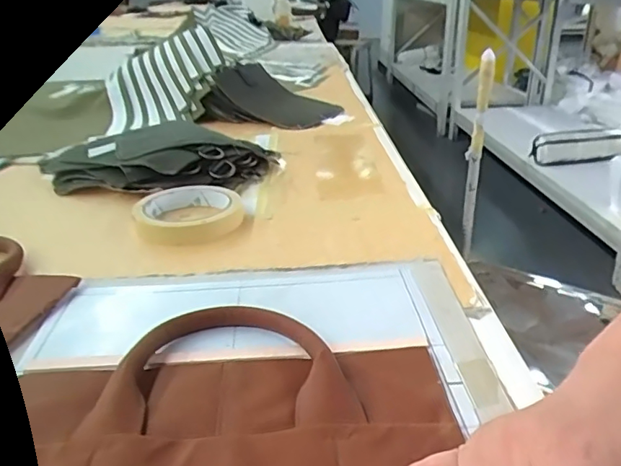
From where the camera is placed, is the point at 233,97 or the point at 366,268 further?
the point at 233,97

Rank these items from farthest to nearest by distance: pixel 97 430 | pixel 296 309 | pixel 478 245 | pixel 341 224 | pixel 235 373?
pixel 478 245, pixel 341 224, pixel 296 309, pixel 235 373, pixel 97 430

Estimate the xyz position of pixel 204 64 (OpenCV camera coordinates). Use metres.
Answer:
(-0.165, -0.263, 0.872)

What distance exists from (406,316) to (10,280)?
29.4 centimetres

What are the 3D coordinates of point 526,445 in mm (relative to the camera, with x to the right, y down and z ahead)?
(75, 74, 195)

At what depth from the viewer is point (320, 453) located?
252mm

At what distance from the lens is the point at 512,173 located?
90.29 inches

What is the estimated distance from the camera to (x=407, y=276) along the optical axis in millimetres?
409

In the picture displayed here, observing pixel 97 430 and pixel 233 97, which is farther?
pixel 233 97

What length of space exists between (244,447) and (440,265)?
0.734 ft

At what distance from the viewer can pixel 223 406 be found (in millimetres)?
286

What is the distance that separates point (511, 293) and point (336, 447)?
0.640m

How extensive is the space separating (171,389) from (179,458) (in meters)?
0.050

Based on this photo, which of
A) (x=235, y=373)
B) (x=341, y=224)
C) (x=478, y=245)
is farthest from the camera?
(x=478, y=245)

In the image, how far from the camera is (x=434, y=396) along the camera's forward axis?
0.289m

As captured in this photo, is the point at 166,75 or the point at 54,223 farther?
the point at 166,75

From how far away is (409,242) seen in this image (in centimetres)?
47.2

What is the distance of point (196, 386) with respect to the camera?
0.302 meters

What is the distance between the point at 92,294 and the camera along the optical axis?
400 mm

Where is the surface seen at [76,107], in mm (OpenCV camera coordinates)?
(-385, -206, 923)

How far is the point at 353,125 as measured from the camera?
2.715 feet

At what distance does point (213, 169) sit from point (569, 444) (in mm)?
460

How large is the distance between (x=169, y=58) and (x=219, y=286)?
55.7 cm
